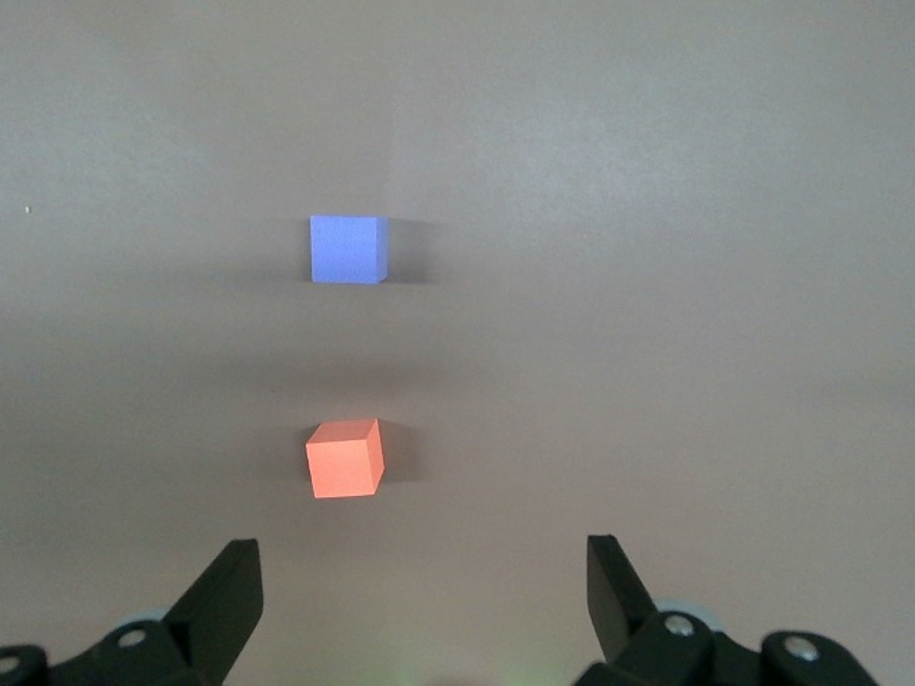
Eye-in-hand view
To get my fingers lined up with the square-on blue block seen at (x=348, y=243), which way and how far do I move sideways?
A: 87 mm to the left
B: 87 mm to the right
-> A
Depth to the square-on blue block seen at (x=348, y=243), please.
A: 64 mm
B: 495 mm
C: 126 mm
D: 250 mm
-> B
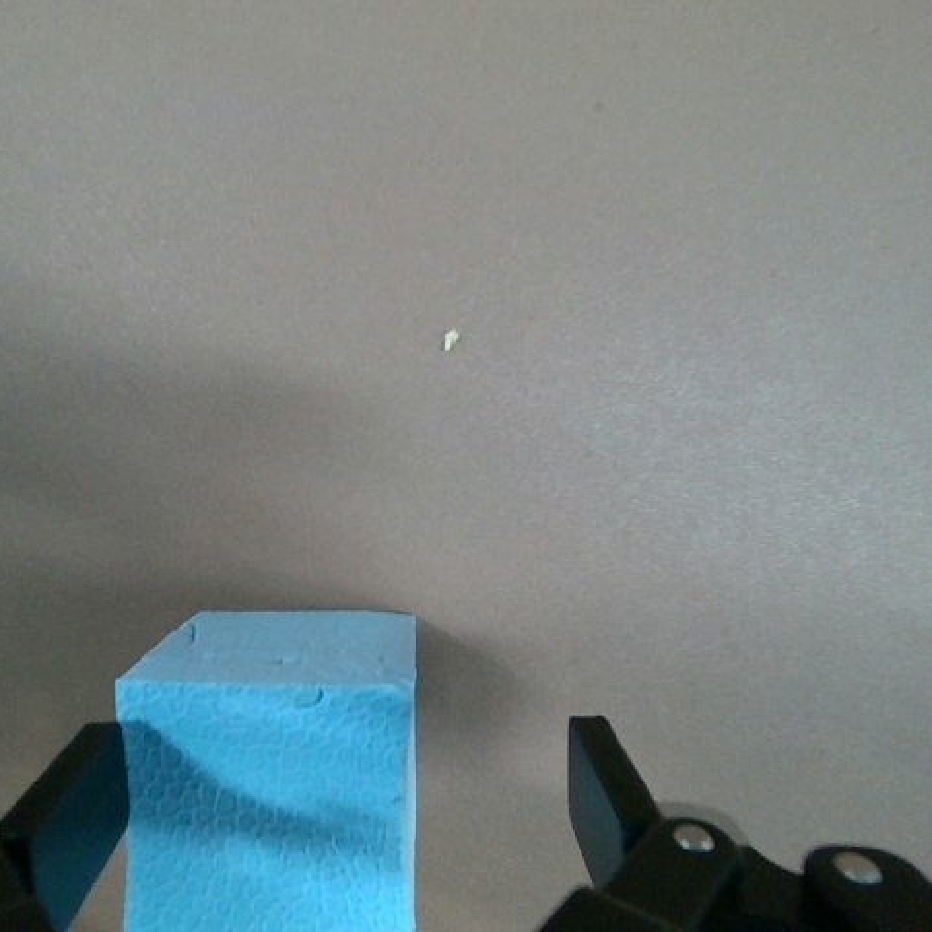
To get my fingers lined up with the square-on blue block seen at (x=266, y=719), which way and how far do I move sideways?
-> 15 mm to the left
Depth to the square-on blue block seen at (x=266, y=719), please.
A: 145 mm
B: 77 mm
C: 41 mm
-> A
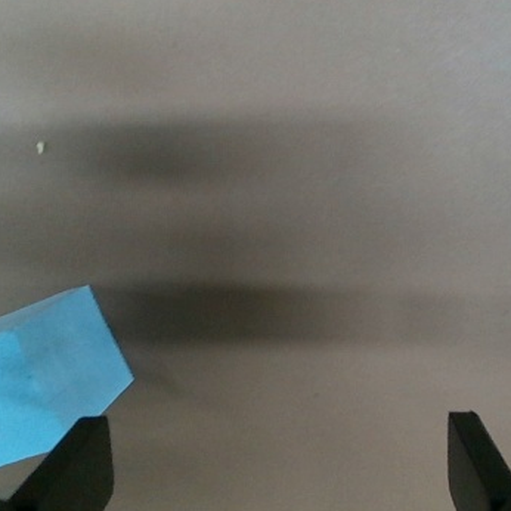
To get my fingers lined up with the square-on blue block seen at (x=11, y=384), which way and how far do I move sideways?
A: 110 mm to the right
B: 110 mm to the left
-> B
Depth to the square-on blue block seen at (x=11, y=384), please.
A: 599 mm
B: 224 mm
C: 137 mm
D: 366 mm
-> B
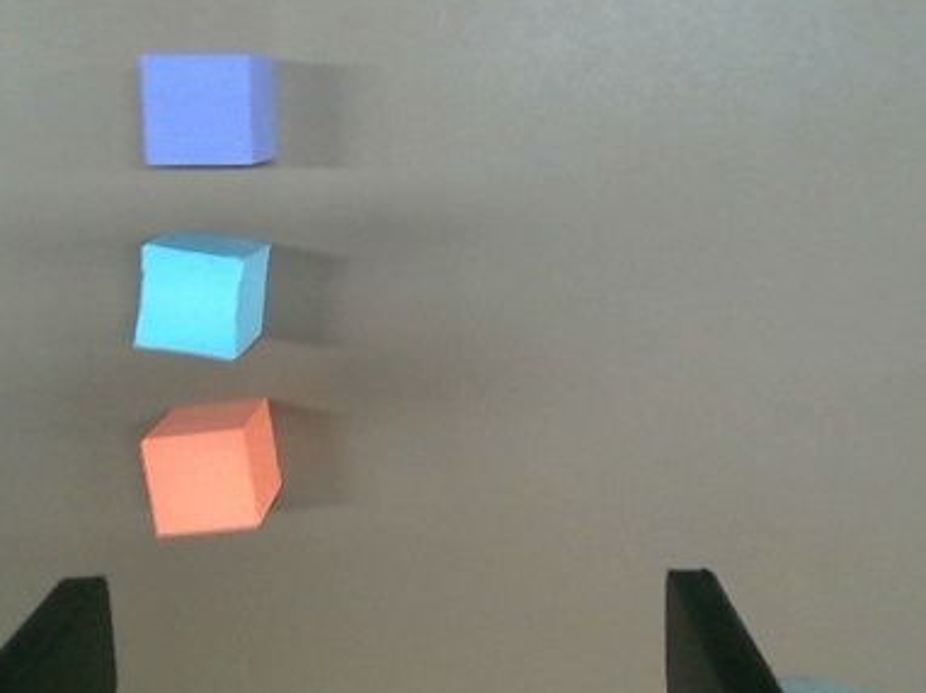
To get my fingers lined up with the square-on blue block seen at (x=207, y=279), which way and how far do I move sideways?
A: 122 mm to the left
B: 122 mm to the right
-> A
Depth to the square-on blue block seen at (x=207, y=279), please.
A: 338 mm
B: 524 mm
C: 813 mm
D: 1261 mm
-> B
